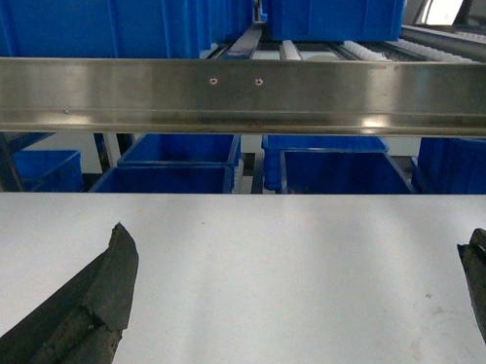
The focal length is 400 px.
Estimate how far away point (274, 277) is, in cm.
43.0
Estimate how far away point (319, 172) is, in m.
1.267
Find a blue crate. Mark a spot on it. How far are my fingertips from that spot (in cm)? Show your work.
Where the fingertips would meet: at (300, 249), depth ≈ 10.0 cm
Blue crate: at (318, 3), depth ≈ 92.4 cm
Ahead = object depth - fingertip depth = 92.4 - 10.0 = 82.4 cm
Right of the fingertips ≈ 11.5 cm
Down from the fingertips ≈ -39.2 cm
Straight-line distance = √(ahead² + right² + down²) = √(82.4² + 11.5² + (-39.2)²) = 92.0 cm
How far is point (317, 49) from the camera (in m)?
0.963
